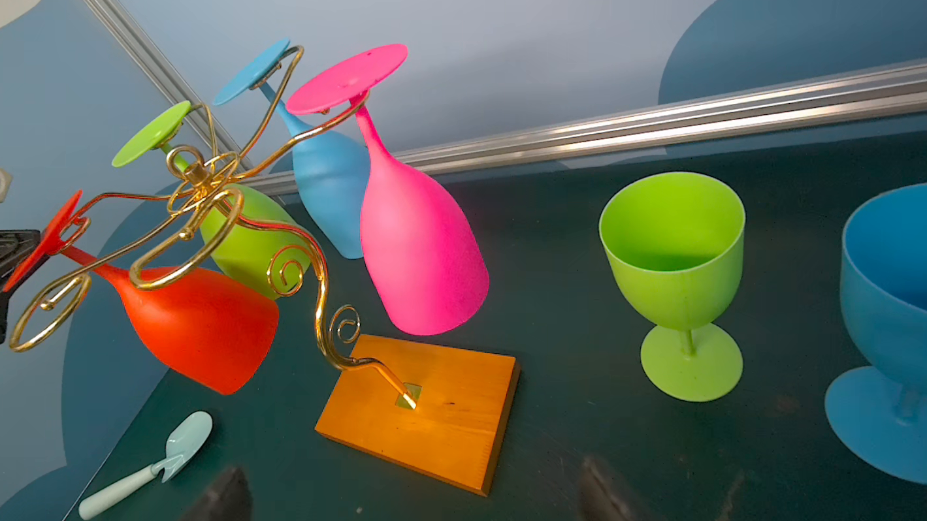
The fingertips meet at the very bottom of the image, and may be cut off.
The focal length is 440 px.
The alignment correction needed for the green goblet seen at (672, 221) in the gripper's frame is 8 in to the right and 2 in down.
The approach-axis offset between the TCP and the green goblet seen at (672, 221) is 9 in.
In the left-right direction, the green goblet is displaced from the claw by 8 in to the right.
